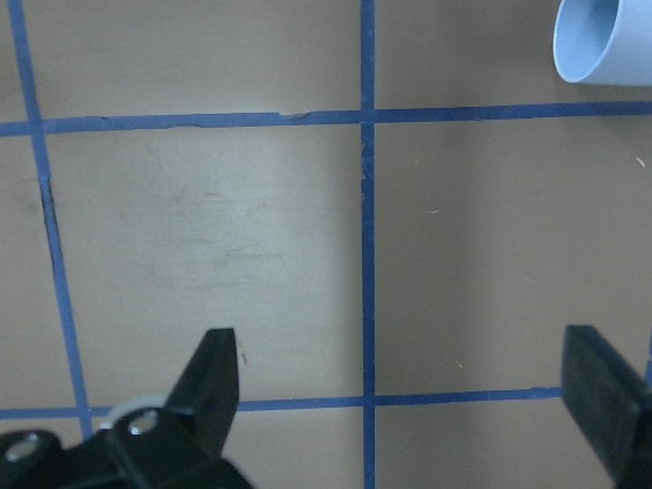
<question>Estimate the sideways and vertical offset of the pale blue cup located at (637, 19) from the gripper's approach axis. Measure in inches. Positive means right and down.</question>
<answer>+5.6, -4.4</answer>
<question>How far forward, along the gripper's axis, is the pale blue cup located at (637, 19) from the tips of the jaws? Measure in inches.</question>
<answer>7.1</answer>
